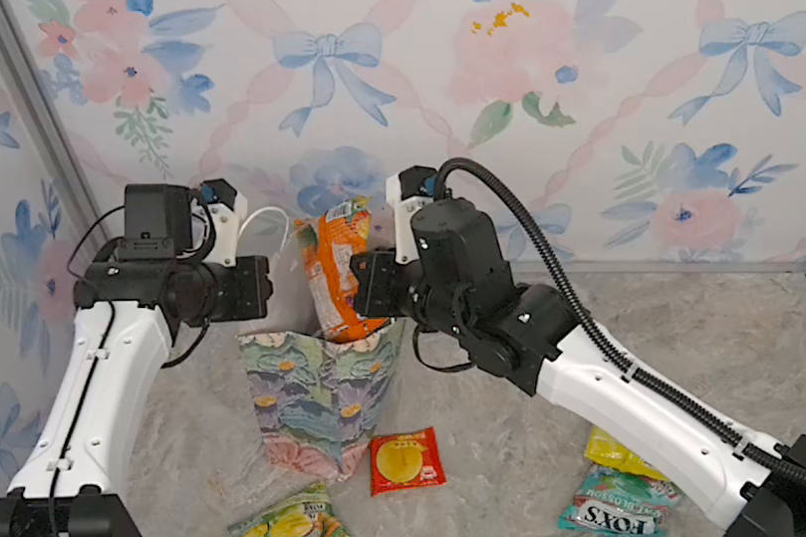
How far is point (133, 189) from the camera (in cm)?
65.5
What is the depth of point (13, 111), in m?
0.995
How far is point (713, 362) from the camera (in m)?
1.118
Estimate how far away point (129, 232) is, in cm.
65.7
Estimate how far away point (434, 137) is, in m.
1.085
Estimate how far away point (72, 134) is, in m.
1.072
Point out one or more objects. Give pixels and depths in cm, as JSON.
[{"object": "small red snack packet", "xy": [403, 462], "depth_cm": 98.9}, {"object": "teal Fox's candy bag", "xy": [632, 507], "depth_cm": 91.9}]
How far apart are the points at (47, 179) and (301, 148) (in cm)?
37.0
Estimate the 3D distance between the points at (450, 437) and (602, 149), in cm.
47.9
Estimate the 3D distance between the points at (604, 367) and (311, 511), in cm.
48.4
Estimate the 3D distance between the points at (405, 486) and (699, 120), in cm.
66.1
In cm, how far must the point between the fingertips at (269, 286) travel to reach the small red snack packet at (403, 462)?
29.6
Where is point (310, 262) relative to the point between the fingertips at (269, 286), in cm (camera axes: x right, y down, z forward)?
5.1, -2.6, -2.0
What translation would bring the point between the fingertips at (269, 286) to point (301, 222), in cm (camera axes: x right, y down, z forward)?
3.8, -7.4, -0.2
